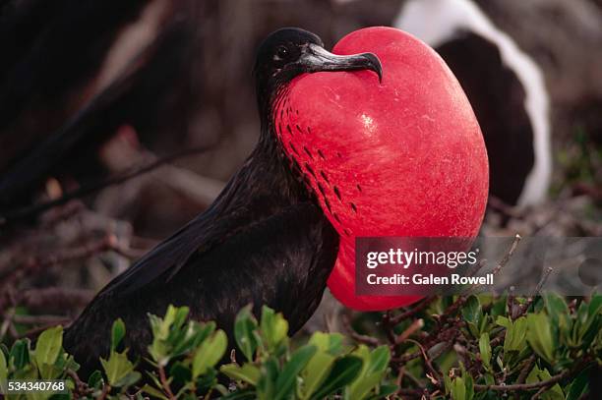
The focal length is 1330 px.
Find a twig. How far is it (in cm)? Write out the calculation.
Position in the image: (529, 385)
Edge pixels: (474, 389), (587, 363)
Span in the image = sqrt((587 - 474)^2 + (389 - 363)^2) = 116 px
Physical span: about 13.5 cm
Depth = focal length * physical span / span in the image = 1330 * 13.5 / 116 = 154.8 cm
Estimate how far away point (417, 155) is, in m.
1.649
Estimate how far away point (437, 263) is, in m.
1.698
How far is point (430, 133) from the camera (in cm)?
165.2
